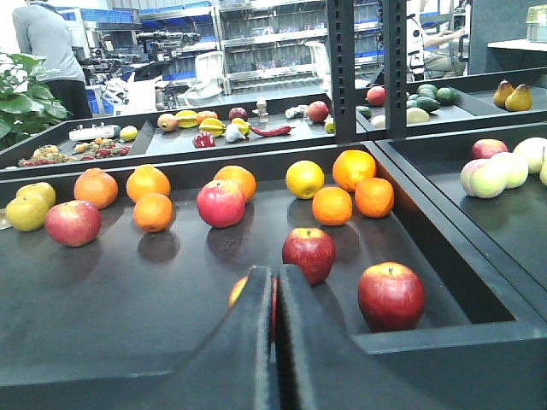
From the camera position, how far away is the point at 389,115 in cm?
105.6

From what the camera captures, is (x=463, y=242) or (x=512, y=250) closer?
(x=463, y=242)

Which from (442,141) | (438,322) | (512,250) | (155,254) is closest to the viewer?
(438,322)

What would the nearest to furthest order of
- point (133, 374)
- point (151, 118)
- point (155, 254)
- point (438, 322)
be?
point (133, 374) < point (438, 322) < point (155, 254) < point (151, 118)

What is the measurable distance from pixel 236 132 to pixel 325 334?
1.421 meters

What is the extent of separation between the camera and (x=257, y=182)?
1.082 metres

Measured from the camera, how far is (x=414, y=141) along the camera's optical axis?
1.036 metres

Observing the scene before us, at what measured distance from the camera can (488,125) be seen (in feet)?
3.708

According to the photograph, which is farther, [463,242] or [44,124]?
[44,124]

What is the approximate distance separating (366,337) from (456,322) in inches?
6.88

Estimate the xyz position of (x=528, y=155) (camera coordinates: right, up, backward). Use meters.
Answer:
(0.542, 0.078, -0.898)

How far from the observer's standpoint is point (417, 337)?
401 mm

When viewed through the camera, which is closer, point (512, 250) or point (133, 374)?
point (133, 374)

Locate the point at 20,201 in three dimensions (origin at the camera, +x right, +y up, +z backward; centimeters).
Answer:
(-55.3, -1.8, -94.2)

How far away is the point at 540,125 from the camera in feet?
3.362

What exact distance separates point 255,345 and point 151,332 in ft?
1.767

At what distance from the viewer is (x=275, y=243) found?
76.0 centimetres

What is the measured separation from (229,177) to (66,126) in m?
1.235

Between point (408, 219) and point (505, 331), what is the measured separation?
0.353 meters

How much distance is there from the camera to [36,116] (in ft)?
8.208

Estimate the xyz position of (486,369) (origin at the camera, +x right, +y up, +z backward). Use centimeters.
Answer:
(19.9, -16.3, -39.4)

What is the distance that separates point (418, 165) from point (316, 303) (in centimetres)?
102.8

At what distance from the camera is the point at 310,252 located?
23.19 inches
